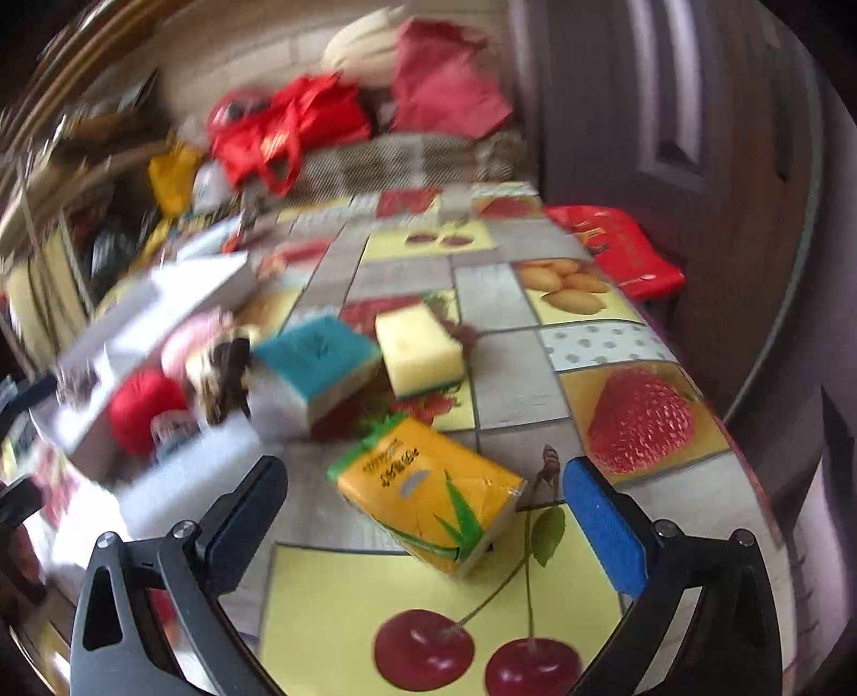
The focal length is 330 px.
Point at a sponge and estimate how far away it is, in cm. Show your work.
Location: (421, 356)
Endpoints: (383, 358), (452, 338)
Size in the image = √((452 − 383)² + (358 − 338)²) = 72 px
Physical size ≈ 4.2 cm
Distance from the camera = focal length × physical size / size in the image = 330 × 4.2 / 72 = 19.2 cm
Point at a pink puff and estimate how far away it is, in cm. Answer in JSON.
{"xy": [192, 334], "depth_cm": 21.8}
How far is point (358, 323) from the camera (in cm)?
27.4
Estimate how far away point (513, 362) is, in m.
0.21
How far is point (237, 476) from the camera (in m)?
0.13
